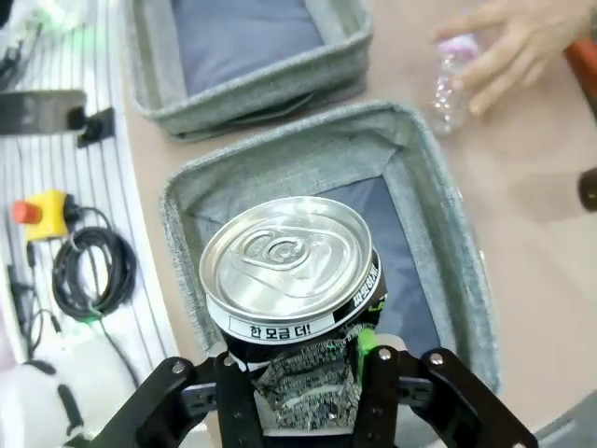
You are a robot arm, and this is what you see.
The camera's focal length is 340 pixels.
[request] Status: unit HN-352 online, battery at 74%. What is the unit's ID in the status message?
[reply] The unit's ID is HN-352.
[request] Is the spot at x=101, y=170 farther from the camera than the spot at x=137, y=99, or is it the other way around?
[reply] the spot at x=101, y=170
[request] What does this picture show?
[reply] A black gripper holds a drink can with a silver top above a grey fabric bin, with another bin, a person's hand by a clear bottle, and a coiled black cable nearby.
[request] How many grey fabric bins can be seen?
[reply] Two
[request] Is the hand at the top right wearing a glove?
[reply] No, the hand is bare.
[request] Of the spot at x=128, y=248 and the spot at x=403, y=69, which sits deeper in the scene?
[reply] the spot at x=128, y=248
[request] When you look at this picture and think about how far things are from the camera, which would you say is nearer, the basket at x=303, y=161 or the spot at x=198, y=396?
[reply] the spot at x=198, y=396
